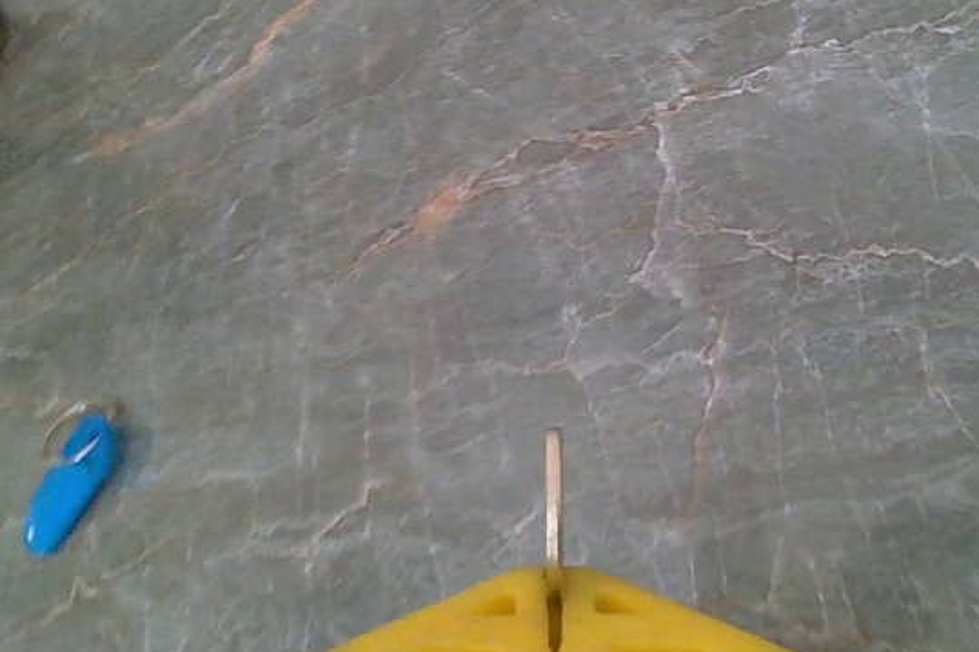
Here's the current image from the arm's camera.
estimated depth of the blue tag - 209 mm
length (the blue tag) - 46 mm
